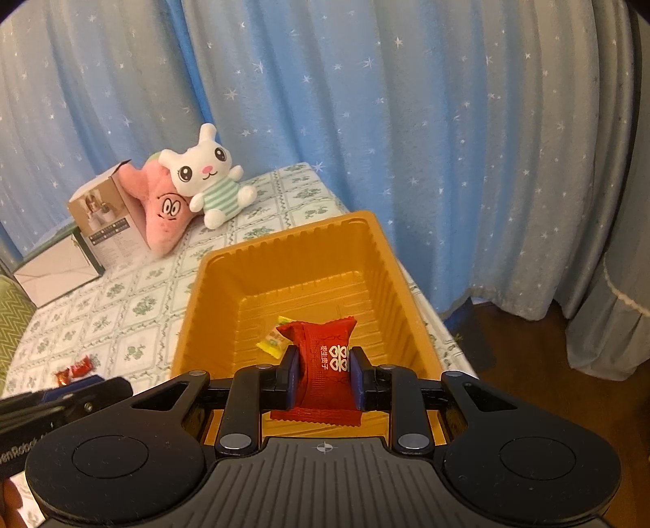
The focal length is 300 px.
closest to cam between the red candy packet at pixel (328, 365) and the point at (203, 150)?
the red candy packet at pixel (328, 365)
Checking: how far is the gold tray at pixel (309, 259) from my camera right now? Roughly is fine. Spell it out.
thirty-six centimetres
Is distance camera to the point at (459, 335) smaller than 50 centimetres? True or false?
false
What distance separates the point at (238, 154) from the camera? Roughly is fine. Spell it out.
sixty-seven centimetres
What's the depth to the point at (148, 375)? Roughly is fine. Spell it out.
thirty-two centimetres
